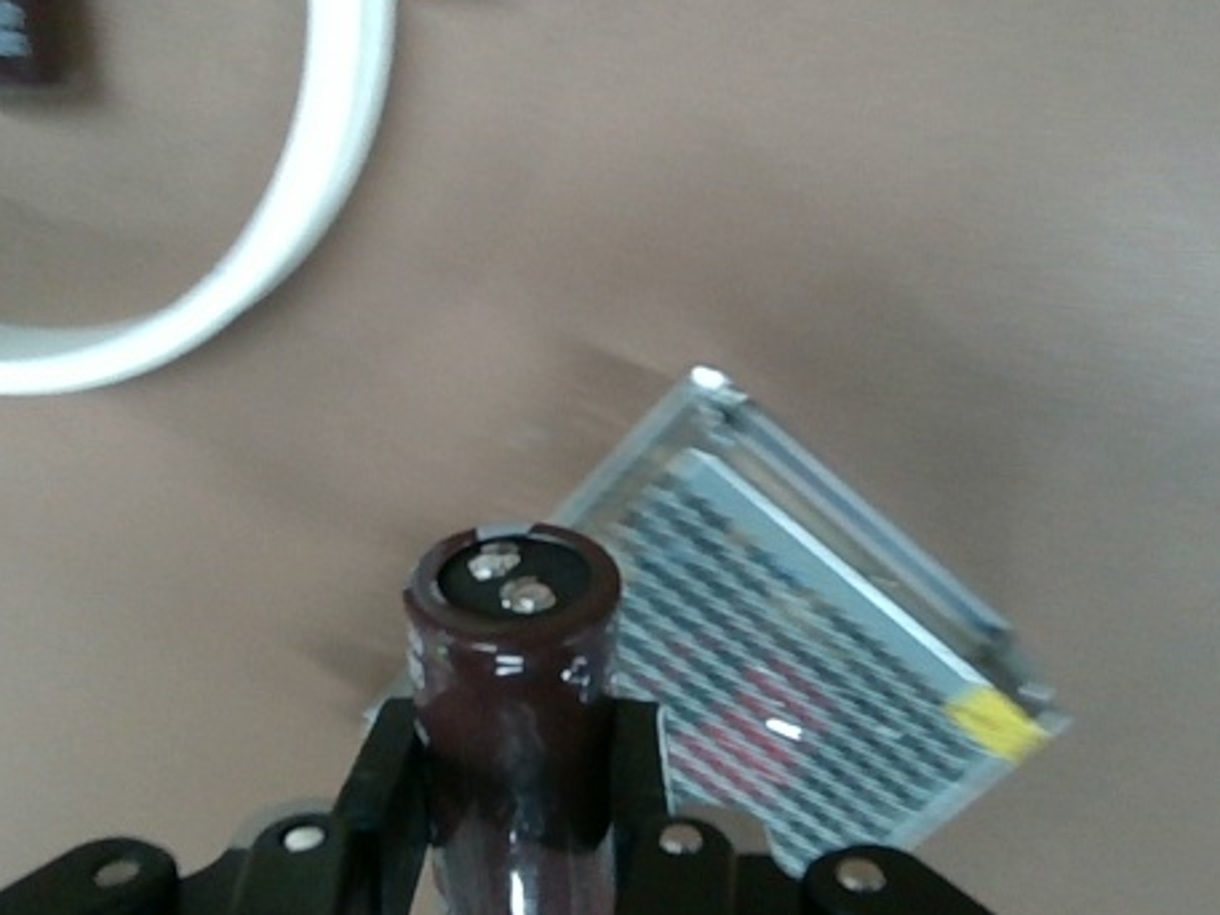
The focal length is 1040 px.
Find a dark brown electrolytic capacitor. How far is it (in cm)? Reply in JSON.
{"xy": [516, 726], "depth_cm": 13.8}
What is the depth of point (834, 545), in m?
0.21
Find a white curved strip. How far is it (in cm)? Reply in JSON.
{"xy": [238, 286], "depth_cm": 21.0}
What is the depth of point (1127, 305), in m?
0.23
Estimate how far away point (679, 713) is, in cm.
22.3
